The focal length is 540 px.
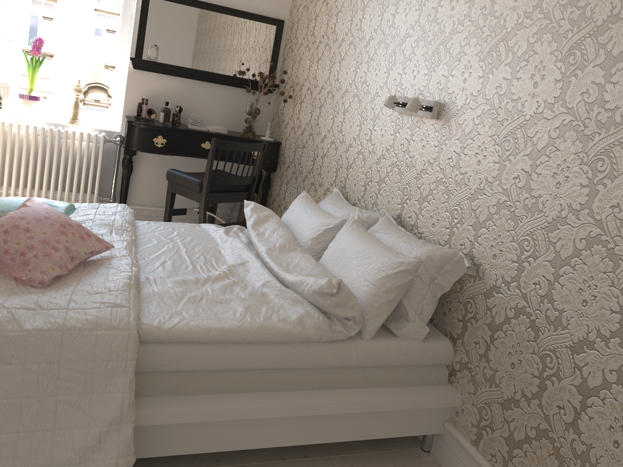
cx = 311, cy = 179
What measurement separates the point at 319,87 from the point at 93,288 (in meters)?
2.18

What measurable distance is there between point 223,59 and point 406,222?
2.34 metres

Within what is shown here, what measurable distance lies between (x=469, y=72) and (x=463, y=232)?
61 centimetres

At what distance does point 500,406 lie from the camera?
1698 millimetres

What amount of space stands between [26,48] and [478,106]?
10.9ft

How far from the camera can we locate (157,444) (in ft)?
5.06

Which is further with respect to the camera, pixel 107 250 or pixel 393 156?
pixel 393 156

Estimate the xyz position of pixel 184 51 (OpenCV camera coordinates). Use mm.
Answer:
(-943, -944, 3973)

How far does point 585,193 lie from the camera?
1.49 meters

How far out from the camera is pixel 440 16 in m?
2.25

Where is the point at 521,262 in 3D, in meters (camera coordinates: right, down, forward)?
(0.66, 0.26, 1.68)

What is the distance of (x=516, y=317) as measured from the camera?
1.68m

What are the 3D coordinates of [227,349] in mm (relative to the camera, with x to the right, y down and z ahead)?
(-254, 513, 1616)

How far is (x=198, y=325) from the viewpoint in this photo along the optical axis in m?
1.59

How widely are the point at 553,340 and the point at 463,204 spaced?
0.59 meters

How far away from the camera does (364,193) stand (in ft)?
8.89

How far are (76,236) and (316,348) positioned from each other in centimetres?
87

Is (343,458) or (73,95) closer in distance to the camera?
(343,458)

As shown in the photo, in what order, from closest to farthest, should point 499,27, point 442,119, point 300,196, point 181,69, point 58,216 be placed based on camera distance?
point 58,216 → point 499,27 → point 442,119 → point 300,196 → point 181,69

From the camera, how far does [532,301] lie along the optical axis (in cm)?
162

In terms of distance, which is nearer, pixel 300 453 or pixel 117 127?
pixel 300 453

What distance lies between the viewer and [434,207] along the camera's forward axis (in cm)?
214

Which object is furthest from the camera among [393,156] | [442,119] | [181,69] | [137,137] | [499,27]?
[181,69]
